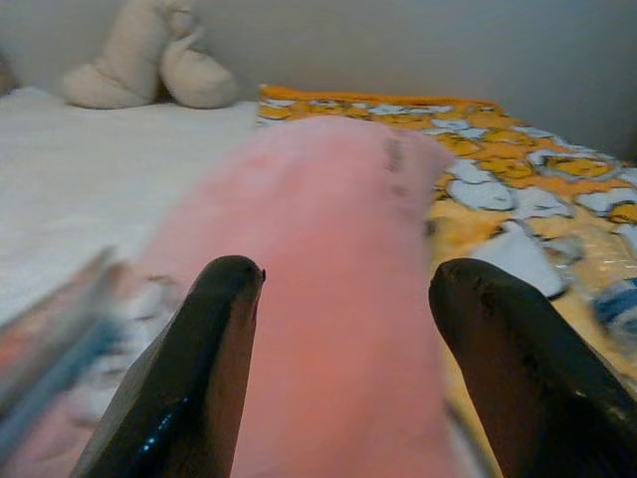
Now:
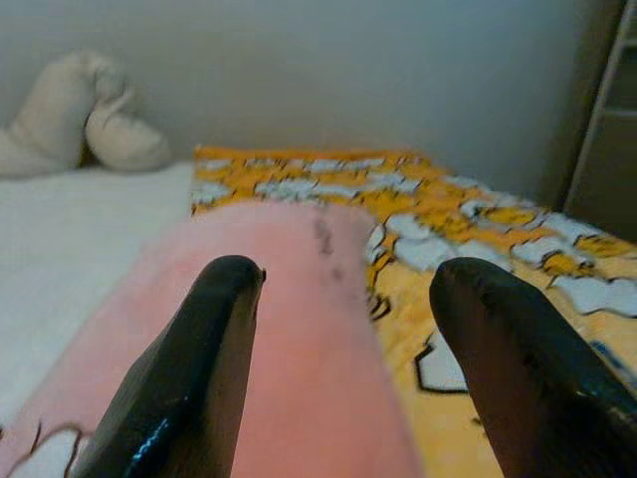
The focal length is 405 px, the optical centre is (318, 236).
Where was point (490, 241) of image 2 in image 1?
[553, 189]
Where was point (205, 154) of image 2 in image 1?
[269, 94]
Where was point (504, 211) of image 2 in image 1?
[576, 162]
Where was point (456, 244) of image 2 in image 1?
[515, 189]
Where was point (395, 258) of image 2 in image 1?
[448, 195]
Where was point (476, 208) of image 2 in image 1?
[545, 157]
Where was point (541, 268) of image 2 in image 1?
[606, 216]
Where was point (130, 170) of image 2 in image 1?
[199, 106]
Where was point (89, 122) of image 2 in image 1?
[163, 58]
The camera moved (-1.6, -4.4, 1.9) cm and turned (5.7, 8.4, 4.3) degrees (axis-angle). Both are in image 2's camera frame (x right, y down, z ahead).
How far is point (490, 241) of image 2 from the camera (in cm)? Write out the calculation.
Match in image 1: (553, 189)
Lens distortion: small
With the camera's turn undone = (553, 189) rotated by (-5.7, -8.4, -4.3) degrees = (476, 217)
Disparity in y = 217 - 241 = -24 px
Pixels from centre = 217 - 236 = -19 px
Depth = (focal length * move down - pixels from centre * move ahead) / disparity = (405 * (-4.4) - (-19) * 1.9) / (-24) = (-1782 - (-36.1)) / (-24) = -1745.9 / (-24) = 72.7 cm
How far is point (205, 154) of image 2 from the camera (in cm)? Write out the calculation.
Match in image 1: (269, 94)
Lens distortion: small
With the camera's turn undone = (269, 94) rotated by (-5.7, -8.4, -4.3) degrees = (200, 141)
Disparity in y = 141 - 154 = -13 px
Pixels from centre = 141 - 236 = -95 px
Depth = (focal length * move down - pixels from centre * move ahead) / disparity = (405 * (-4.4) - (-95) * 1.9) / (-13) = (-1782 - (-180.5)) / (-13) = -1601.5 / (-13) = 123.2 cm
